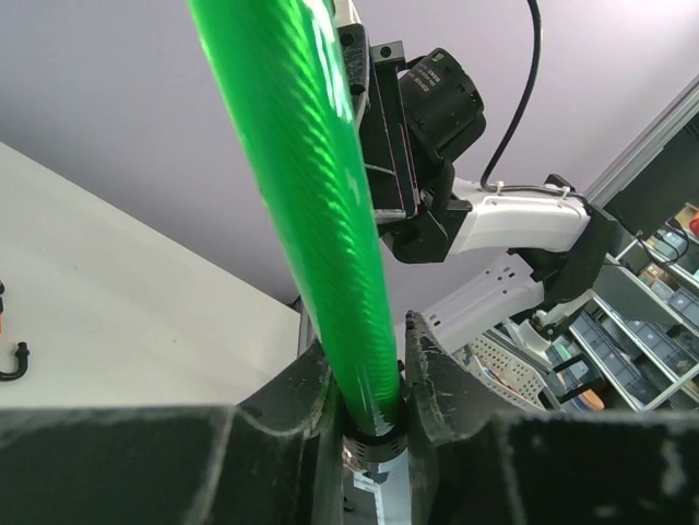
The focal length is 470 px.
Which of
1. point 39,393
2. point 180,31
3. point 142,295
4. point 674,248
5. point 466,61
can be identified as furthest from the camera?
point 674,248

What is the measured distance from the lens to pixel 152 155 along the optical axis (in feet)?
2.414

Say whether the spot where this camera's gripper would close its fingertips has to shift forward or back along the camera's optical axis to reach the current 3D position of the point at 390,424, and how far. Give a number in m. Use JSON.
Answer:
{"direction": "back", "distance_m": 0.050}

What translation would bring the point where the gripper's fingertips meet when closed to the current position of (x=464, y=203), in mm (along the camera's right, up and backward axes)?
(88, 68, -242)

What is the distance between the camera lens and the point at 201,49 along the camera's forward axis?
0.675 meters

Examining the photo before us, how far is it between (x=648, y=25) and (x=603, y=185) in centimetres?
25.5

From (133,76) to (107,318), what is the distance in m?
0.359

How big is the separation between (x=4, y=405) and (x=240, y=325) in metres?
0.310

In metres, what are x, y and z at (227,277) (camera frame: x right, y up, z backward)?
(-0.192, -0.024, -0.763)

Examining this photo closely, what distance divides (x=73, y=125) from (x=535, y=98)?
0.703m

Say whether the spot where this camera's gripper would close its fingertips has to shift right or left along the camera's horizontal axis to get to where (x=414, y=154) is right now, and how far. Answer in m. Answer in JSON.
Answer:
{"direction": "right", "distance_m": 0.039}

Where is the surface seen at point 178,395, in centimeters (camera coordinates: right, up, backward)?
(-18.3, -14.3, -51.8)

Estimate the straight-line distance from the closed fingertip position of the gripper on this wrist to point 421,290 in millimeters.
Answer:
744

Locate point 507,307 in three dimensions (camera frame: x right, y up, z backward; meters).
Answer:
(0.180, -0.052, -0.521)

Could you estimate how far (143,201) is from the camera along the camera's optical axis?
767 mm

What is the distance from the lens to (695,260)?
12.305ft

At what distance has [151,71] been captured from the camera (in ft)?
2.246

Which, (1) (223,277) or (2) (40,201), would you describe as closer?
(2) (40,201)

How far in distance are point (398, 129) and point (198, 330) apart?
0.457 meters

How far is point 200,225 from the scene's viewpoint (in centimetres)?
79.3

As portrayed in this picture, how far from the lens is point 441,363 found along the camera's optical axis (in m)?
0.097

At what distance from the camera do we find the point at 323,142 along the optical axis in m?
0.059

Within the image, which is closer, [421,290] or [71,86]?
[71,86]

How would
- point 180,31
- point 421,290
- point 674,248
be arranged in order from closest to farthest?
point 180,31
point 421,290
point 674,248

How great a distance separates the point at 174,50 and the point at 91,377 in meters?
0.455

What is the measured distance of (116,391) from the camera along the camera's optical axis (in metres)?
0.474

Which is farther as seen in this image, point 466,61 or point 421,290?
point 421,290
